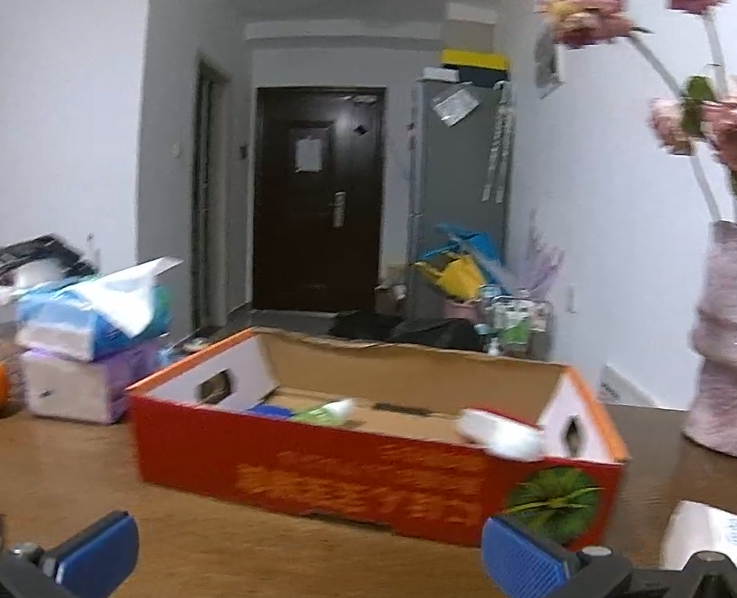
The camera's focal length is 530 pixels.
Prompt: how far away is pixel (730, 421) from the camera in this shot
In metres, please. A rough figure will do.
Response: 0.46 metres

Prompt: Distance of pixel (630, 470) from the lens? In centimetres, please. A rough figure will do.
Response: 43 centimetres

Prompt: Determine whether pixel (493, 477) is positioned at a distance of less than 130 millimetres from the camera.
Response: no

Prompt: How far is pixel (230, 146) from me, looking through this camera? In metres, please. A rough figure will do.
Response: 4.16 metres

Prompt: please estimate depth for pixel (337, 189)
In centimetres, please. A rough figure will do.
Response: 478 centimetres

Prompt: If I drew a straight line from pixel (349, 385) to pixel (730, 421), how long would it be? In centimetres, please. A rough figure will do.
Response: 42 centimetres

